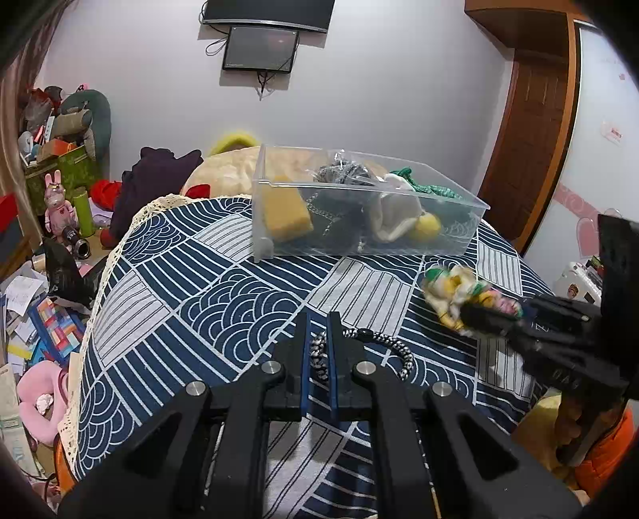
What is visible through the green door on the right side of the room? The door on the right side of the room is brown rather than green, and it appears closed.
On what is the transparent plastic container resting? The transparent plastic container is resting on the table covered with a patterned cloth.
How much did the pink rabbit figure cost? That cannot be determined from the photo.
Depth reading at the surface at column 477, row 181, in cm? I'd say 197.1 centimeters.
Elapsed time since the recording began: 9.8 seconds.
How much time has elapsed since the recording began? A total of 9.8 seconds has elapsed since the recording began.
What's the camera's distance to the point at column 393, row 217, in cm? I'd say 21.7 centimeters.
